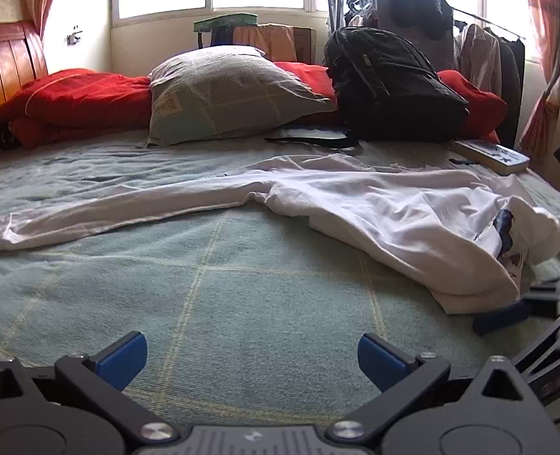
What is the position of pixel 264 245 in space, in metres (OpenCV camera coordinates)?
(-0.017, 0.019, 0.344)

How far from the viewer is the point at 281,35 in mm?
1712

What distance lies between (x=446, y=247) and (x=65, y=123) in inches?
39.03

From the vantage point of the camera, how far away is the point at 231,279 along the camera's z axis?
292mm

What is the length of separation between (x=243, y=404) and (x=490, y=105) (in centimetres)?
117.7

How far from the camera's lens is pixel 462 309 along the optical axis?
263 millimetres

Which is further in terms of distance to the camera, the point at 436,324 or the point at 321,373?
the point at 436,324

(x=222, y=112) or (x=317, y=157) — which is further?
(x=222, y=112)

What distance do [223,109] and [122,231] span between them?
18.34 inches

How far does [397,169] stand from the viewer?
57.1 centimetres

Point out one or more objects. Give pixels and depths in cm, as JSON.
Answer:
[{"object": "white long-sleeved shirt", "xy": [387, 217], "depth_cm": 39.4}, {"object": "black backpack", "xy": [392, 82], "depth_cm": 69.1}, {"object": "grey pillow", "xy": [230, 95], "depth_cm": 73.4}, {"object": "green bedspread", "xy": [213, 305], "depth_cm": 26.1}, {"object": "book", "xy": [492, 156], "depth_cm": 73.9}]

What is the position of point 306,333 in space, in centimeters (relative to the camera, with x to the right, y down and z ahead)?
(2.1, 8.0, 23.9)

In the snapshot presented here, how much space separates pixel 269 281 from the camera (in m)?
0.292

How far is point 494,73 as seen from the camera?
1573 millimetres

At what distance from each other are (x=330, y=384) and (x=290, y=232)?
19.5 cm

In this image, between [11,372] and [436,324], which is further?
[436,324]

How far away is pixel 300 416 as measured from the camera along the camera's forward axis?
0.597 feet

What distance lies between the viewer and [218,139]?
0.728 meters
